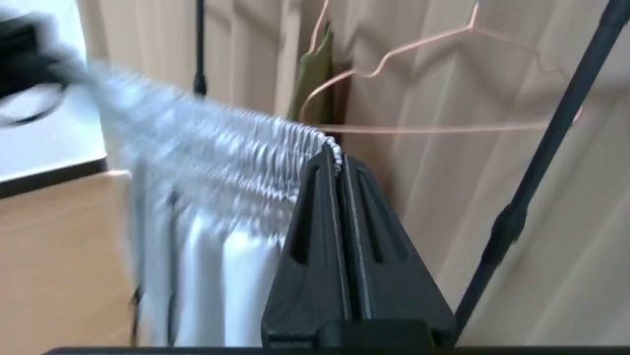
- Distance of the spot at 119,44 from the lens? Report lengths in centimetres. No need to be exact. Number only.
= 108
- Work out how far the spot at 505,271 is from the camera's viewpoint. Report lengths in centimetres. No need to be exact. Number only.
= 62
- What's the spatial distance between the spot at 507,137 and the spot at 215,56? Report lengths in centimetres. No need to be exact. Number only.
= 75
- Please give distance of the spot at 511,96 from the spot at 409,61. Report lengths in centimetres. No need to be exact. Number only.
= 18
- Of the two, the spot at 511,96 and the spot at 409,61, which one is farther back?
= spot at 409,61
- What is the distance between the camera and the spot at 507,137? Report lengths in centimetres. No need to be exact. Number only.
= 54
